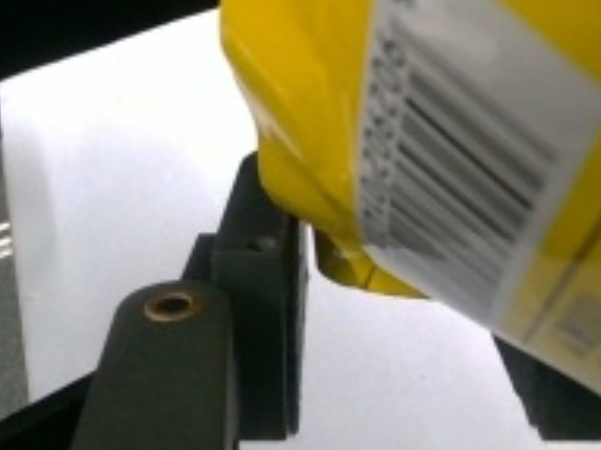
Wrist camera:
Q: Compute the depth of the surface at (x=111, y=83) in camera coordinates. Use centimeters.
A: About 35.2 cm.
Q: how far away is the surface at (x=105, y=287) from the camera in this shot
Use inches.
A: 10.5 in.
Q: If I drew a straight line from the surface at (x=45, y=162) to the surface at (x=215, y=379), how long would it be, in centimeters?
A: Just about 28.0 cm.
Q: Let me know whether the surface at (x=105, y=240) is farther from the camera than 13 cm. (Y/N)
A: Y
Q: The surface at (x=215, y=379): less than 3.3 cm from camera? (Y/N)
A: N
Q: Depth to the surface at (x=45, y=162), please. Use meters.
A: It's about 0.322 m away.
